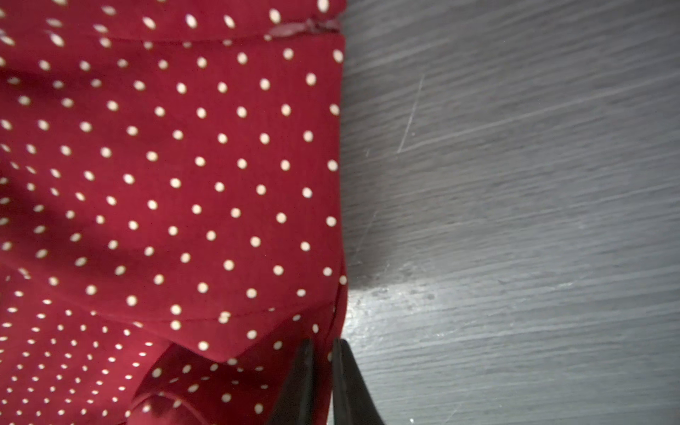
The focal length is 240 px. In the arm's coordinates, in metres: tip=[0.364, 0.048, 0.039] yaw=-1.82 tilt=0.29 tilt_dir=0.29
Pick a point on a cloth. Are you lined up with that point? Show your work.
Cloth: pixel (165, 166)
Spot straight below the gripper: (322, 350)
Offset right in the image ≈ -0.064 m
Offset up in the image ≈ 0.066 m
Image right, in the arm's axes = (cos(yaw), sin(yaw)) = (cos(-1.82), sin(-1.82)) = (-0.247, -0.969)
Image up, in the arm's axes = (-sin(yaw), cos(yaw)) = (0.969, -0.247)
Move = offset right * image right + offset up * image up = -0.064 * (-0.247, -0.969) + 0.066 * (0.969, -0.247) = (0.080, 0.046) m
New position = tip + move = (0.364, 0.048) + (0.080, 0.046) = (0.444, 0.094) m
Distance to move = sqrt(0.080^2 + 0.046^2) = 0.092 m
Lined up (within 0.02 m)? 0.092 >= 0.02, so no
